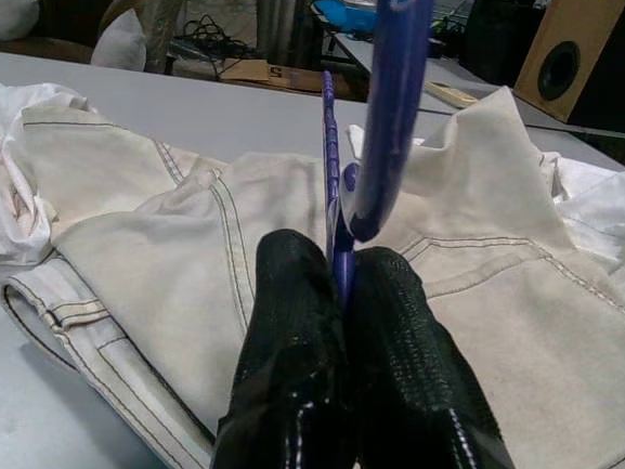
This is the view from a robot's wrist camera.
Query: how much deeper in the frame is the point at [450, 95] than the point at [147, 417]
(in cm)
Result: 63.5 centimetres
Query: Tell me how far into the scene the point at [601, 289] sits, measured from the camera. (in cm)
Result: 26.0 centimetres
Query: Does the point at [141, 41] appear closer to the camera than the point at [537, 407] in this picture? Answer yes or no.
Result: No
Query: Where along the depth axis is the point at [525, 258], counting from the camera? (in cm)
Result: 27.8 centimetres
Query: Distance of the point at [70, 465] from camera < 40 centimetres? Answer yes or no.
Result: Yes
